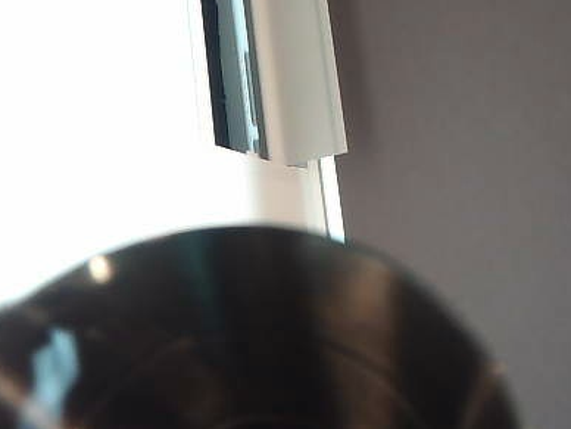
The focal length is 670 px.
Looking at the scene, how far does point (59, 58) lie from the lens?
0.390 meters

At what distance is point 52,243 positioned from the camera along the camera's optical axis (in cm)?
36.1

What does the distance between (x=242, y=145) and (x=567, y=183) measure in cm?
24.0

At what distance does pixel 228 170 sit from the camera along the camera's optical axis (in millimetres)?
494

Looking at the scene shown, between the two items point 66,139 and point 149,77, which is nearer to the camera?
point 66,139

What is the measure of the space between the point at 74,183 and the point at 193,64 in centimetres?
14.7

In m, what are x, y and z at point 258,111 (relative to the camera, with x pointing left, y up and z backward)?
(0.022, 0.083, -0.545)

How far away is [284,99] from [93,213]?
0.748 ft

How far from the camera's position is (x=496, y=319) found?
1.565ft

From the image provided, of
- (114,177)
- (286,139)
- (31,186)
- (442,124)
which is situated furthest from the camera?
(286,139)

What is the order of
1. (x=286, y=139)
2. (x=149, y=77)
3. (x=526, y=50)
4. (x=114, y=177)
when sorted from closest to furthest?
(x=114, y=177) → (x=149, y=77) → (x=526, y=50) → (x=286, y=139)

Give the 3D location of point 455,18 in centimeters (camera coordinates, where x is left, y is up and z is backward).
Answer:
(-13.4, 15.5, -52.0)

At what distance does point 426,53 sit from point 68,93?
0.281 metres

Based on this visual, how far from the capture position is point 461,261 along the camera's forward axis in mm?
498

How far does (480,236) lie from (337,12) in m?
0.240

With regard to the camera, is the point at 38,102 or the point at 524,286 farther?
the point at 524,286

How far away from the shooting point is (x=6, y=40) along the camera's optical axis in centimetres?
36.4

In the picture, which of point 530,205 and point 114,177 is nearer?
point 114,177

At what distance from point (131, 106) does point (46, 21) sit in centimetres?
6.7

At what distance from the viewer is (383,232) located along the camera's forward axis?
54.3 centimetres

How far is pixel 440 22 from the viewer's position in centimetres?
52.7

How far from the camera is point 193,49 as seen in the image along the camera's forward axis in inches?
19.23

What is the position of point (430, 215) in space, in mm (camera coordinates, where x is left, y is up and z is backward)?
(-114, -1, -518)
